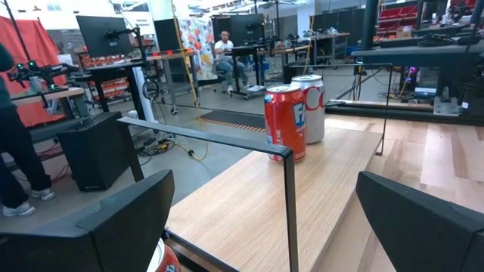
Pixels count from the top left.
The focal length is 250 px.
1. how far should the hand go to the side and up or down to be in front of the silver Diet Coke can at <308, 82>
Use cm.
Right 10.2cm; up 0.0cm
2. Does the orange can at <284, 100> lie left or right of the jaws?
Right
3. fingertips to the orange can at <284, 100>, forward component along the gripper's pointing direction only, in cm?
About 27.5cm
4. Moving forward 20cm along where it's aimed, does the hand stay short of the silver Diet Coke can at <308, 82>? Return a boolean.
True
